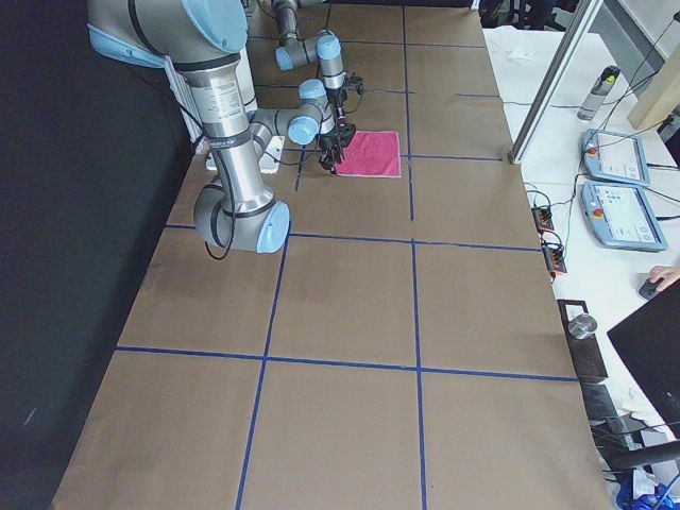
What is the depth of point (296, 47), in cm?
135.8
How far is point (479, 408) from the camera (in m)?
0.950
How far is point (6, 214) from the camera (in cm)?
75.6
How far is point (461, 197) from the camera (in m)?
1.348
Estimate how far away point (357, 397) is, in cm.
96.2
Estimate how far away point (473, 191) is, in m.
1.358
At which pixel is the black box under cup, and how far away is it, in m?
(588, 361), 1.052 m
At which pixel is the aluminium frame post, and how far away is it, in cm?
(587, 16), 101.5 cm
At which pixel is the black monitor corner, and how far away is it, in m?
(648, 340), 0.880 m
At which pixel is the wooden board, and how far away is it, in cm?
(660, 96), 159.5 cm
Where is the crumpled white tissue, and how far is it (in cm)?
(520, 53), 203.8 cm
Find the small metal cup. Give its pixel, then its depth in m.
(581, 326), 1.081 m
